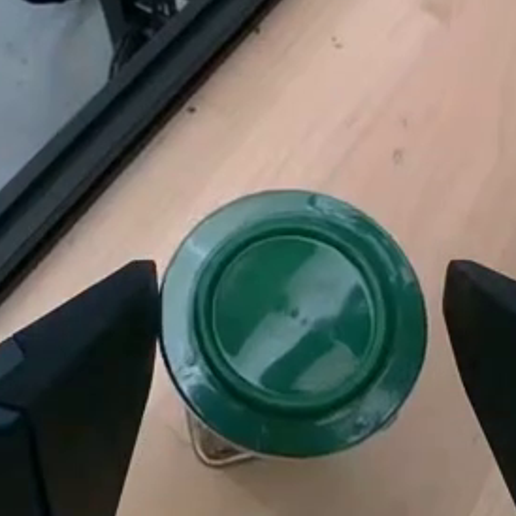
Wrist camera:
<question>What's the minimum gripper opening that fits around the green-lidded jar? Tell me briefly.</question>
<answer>In reality, the green-lidded jar is 4.2 cm wide.</answer>
